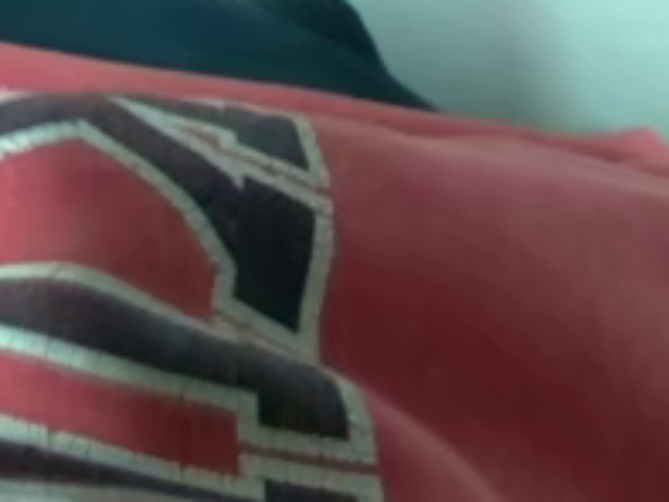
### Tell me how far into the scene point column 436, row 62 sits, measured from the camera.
Estimated at 25.6 cm.

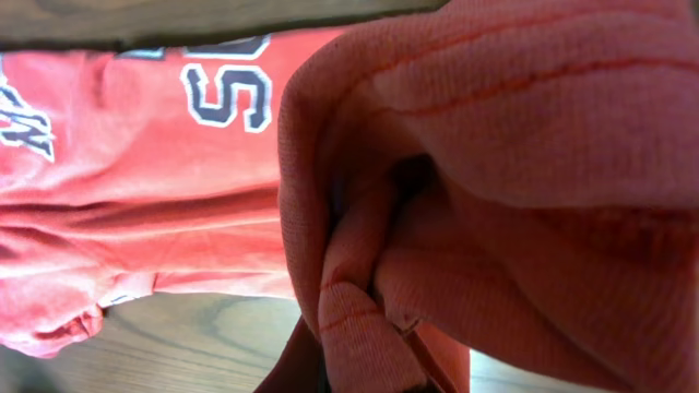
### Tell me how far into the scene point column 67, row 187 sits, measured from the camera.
Estimated at 22.0 cm.

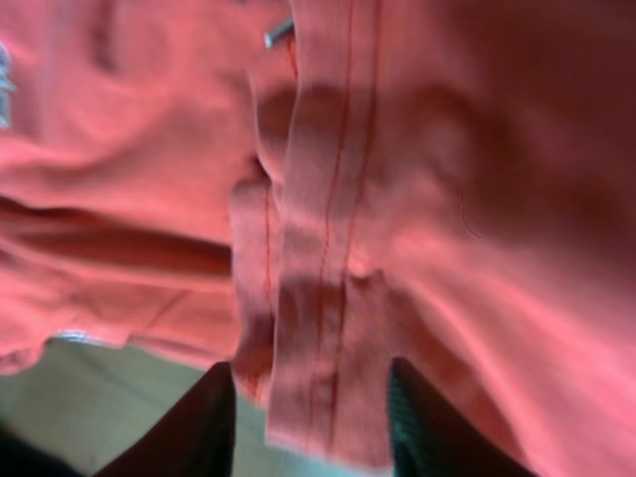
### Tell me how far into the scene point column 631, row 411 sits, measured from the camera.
Estimated at 13.6 cm.

